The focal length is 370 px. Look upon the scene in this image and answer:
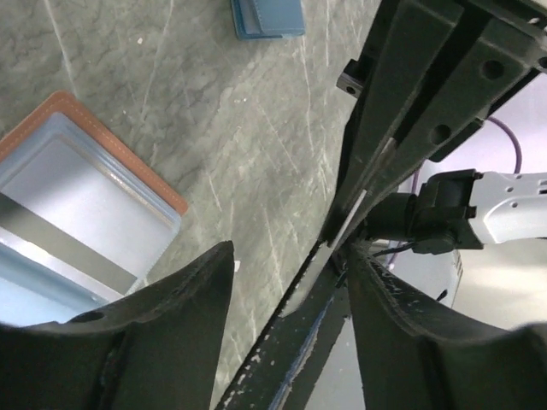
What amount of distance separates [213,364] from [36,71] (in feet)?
0.600

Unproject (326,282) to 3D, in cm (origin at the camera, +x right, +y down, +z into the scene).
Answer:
(6.1, 8.9, 42.3)

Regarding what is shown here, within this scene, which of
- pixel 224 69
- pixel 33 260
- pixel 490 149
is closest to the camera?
pixel 33 260

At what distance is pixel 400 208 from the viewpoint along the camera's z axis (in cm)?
42.6

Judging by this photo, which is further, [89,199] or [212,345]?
[89,199]

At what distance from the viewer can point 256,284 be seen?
1.115 feet

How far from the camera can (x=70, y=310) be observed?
0.211 metres

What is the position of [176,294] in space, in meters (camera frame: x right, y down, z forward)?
(-0.024, 0.022, 0.093)

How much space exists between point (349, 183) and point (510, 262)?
3.438 feet

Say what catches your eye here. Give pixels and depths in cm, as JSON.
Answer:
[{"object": "teal-blue wallet", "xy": [267, 17], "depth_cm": 29.5}]

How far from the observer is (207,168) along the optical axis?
29.1 centimetres

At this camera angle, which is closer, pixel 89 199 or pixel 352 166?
pixel 352 166

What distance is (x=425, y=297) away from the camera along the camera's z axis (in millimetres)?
88

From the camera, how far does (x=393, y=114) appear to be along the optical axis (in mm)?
156

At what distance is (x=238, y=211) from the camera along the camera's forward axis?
317 mm

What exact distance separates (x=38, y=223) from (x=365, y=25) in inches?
17.39

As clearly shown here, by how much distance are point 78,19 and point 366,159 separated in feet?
0.593

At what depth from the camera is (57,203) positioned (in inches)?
7.79
